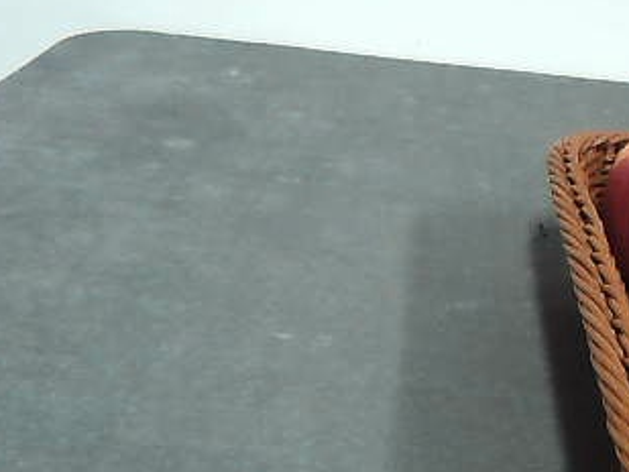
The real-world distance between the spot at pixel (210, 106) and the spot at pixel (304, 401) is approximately 318 mm.
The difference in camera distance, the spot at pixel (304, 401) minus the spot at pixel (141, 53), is -370 mm.
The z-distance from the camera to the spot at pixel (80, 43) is 722 mm.
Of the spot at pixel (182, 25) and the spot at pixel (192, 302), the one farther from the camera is the spot at pixel (182, 25).
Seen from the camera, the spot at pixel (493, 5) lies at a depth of 701 mm.
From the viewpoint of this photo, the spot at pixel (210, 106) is 616 mm away.
